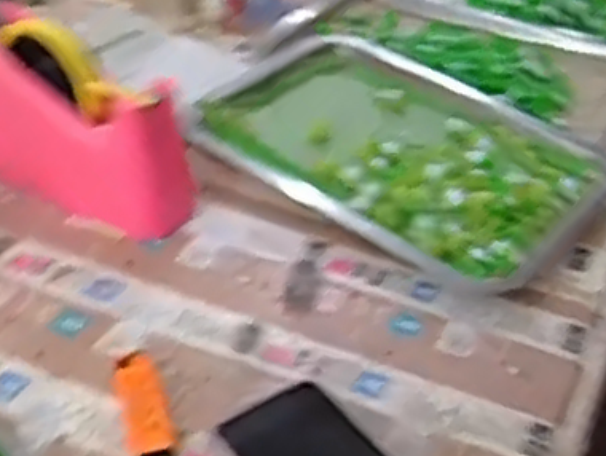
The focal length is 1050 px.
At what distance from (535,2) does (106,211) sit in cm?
58.7

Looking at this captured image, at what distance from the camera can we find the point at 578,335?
27.64 inches

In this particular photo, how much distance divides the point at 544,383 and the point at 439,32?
502 millimetres

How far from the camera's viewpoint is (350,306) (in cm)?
71.8

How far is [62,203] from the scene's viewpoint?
778mm

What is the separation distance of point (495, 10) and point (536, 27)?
0.05 meters

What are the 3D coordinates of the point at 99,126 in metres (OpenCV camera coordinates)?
(-0.139, -0.070, 0.734)

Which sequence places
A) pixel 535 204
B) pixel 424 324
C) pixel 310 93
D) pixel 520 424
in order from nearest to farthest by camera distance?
pixel 520 424
pixel 424 324
pixel 535 204
pixel 310 93

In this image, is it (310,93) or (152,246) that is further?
(310,93)

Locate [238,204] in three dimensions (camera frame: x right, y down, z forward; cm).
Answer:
(-4.8, -1.8, 79.9)

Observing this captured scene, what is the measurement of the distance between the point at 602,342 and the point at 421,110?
0.934 ft

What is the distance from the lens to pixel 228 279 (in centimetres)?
72.5

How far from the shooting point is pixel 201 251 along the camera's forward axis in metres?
0.76

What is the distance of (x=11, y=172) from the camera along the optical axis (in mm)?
794

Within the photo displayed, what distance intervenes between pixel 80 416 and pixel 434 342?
0.22 m

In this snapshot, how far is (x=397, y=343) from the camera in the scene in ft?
2.26

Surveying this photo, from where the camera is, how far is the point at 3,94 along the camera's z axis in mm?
774

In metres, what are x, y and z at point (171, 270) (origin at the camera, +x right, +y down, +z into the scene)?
(-0.089, 0.028, 0.732)

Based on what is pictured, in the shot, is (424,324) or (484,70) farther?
(484,70)

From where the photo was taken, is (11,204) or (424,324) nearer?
(424,324)

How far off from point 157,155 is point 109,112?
0.144ft

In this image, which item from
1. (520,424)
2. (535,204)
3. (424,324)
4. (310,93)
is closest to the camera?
(520,424)

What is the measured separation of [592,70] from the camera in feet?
3.55
